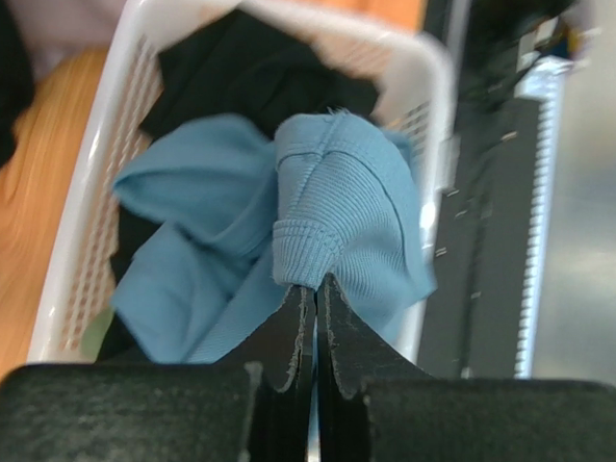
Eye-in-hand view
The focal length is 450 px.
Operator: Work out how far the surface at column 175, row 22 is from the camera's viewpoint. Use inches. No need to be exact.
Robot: 15
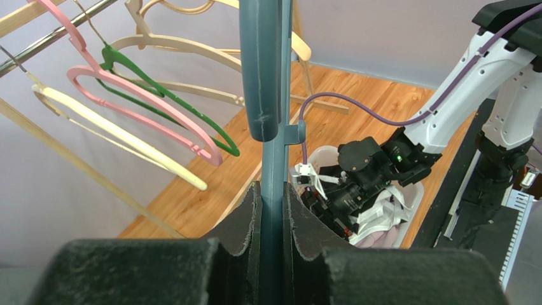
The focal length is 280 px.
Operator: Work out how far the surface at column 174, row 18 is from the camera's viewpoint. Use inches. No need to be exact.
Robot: 28
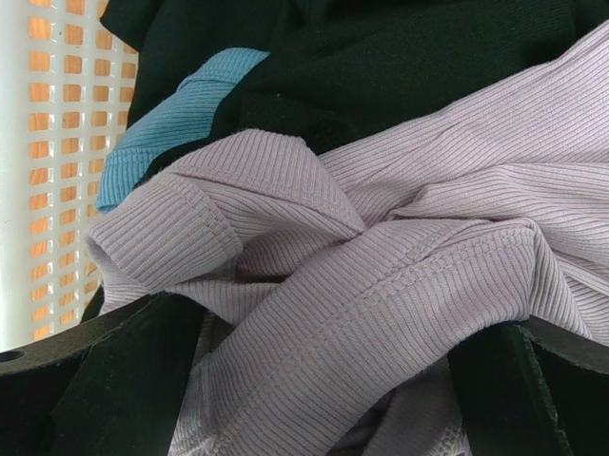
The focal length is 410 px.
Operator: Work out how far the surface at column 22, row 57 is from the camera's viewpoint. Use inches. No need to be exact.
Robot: 6
